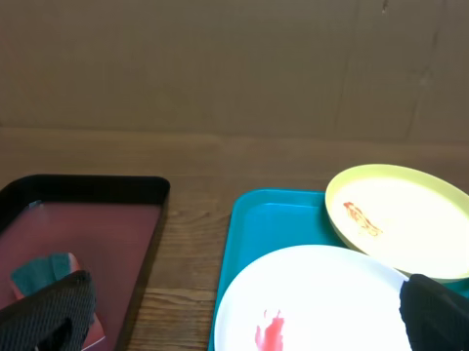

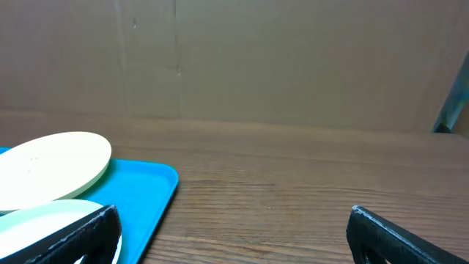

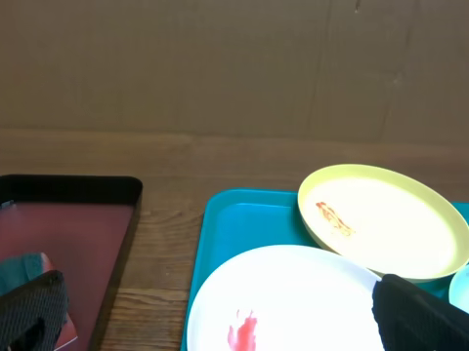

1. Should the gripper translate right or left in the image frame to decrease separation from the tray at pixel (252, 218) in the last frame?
right
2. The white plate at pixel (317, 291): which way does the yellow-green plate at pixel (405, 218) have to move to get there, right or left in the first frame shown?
left
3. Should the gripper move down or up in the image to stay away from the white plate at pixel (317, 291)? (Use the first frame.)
up
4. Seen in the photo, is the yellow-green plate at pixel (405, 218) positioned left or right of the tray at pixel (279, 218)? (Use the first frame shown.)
right
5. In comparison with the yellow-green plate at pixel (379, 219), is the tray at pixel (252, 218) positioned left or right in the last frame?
left
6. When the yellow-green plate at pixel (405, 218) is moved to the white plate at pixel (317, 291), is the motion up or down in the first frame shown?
down
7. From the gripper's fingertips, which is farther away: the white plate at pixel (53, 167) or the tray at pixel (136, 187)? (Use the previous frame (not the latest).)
the white plate
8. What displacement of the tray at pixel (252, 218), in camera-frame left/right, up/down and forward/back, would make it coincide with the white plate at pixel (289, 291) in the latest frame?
right 2.4 cm, down 5.5 cm and back 10.4 cm
